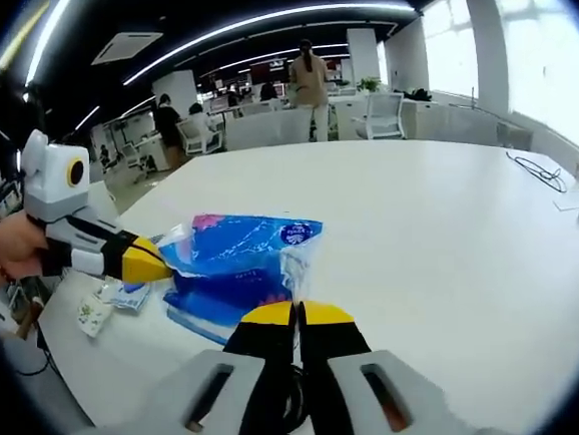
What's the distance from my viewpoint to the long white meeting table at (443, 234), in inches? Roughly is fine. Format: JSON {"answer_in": 13}
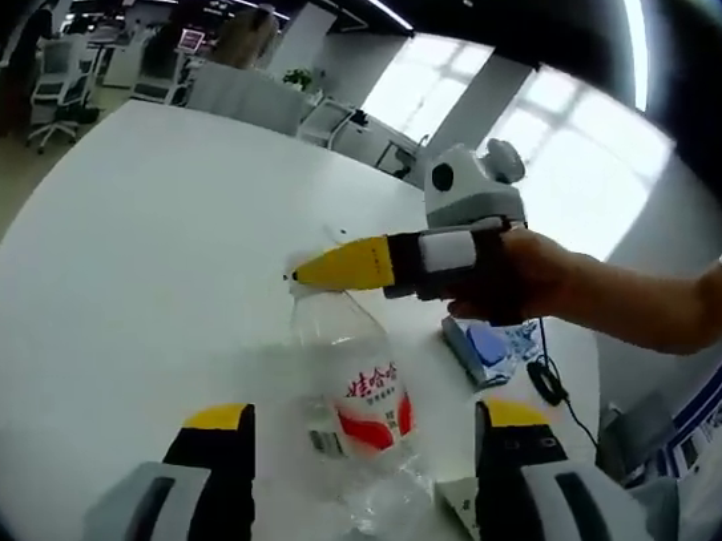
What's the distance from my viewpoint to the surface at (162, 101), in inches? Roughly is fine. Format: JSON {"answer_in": 62}
